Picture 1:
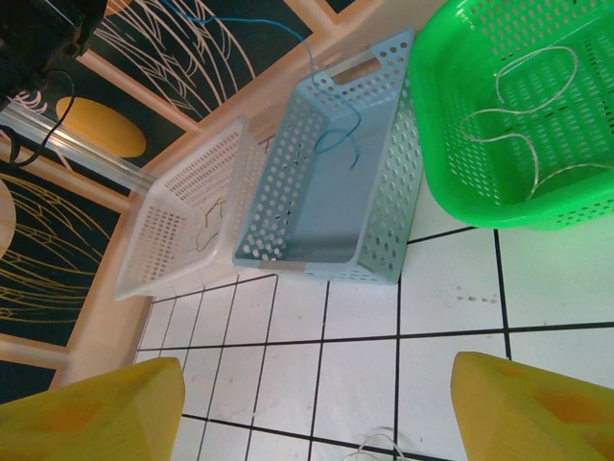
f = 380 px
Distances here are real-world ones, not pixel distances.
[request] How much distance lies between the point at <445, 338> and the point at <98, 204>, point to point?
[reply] 31.6 inches.
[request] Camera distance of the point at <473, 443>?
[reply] 3.2 inches.
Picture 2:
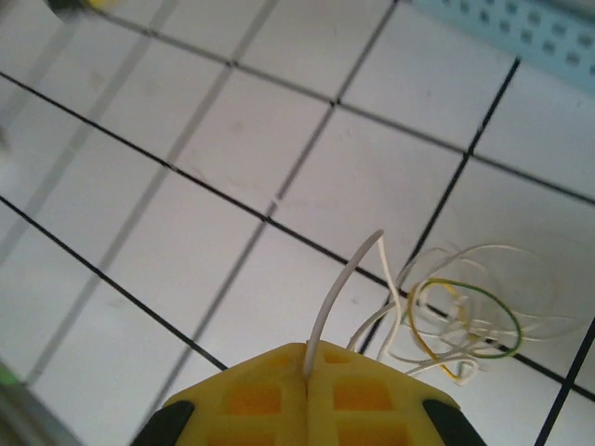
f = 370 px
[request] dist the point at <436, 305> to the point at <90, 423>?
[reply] 9.8 inches.
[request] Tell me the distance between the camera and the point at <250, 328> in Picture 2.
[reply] 9.6 inches.
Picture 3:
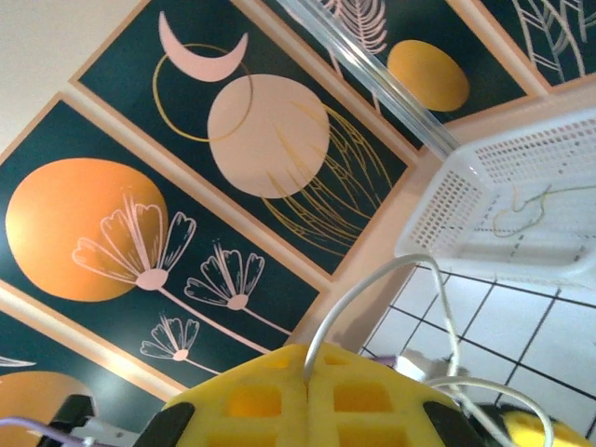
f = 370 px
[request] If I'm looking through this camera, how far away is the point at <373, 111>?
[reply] 31.9 inches.
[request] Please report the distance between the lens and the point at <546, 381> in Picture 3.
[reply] 16.6 inches.
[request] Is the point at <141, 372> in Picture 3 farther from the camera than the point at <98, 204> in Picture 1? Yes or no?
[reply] No.
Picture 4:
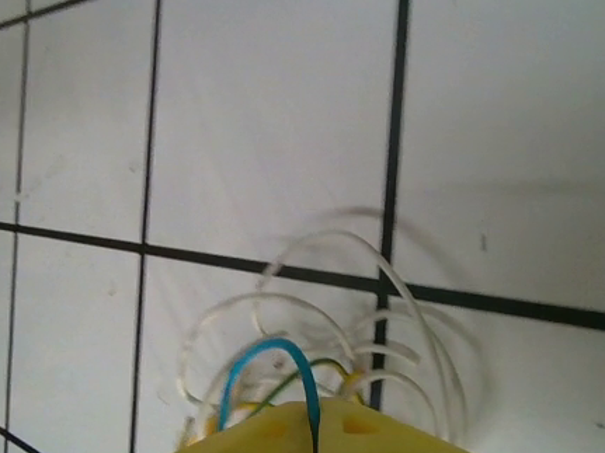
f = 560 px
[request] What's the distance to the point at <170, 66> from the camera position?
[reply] 7.6 inches.
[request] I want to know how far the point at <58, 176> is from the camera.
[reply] 9.4 inches.
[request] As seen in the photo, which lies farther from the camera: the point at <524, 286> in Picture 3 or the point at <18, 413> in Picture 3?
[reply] The point at <18, 413> in Picture 3.
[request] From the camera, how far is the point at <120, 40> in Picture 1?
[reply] 23.0 inches.
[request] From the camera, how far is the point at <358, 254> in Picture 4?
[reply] 5.7 inches.
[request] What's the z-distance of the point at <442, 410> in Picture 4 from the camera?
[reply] 5.1 inches.
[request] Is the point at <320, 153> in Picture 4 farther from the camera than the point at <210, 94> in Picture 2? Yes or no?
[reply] No.
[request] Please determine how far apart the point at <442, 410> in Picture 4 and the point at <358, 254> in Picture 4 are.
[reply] 1.7 inches.
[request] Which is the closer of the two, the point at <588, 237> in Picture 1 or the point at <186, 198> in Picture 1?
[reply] The point at <588, 237> in Picture 1.
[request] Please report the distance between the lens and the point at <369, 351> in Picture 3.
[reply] 28.2 inches.
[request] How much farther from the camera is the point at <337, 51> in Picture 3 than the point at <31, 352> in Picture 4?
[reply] 20.3 inches.
